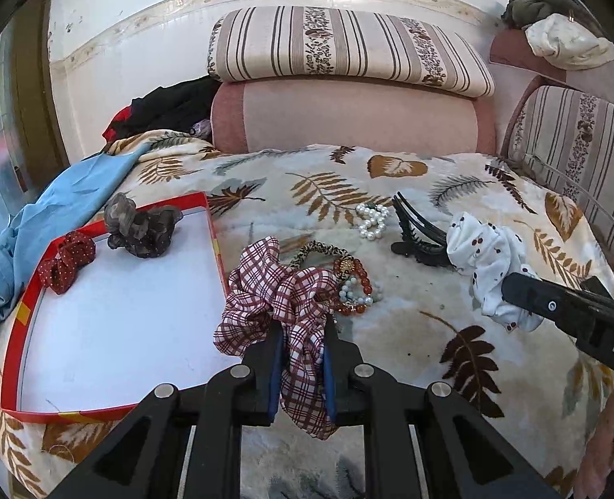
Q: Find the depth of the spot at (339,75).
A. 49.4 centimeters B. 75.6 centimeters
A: A. 49.4 centimeters
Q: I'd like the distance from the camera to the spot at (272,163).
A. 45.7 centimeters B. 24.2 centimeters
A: A. 45.7 centimeters
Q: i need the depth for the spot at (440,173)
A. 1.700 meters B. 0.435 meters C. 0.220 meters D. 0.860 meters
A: B. 0.435 meters
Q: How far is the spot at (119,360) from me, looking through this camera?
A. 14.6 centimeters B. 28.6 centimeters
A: A. 14.6 centimeters
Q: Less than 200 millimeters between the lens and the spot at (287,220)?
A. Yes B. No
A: B. No
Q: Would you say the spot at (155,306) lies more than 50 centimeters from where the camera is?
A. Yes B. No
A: B. No
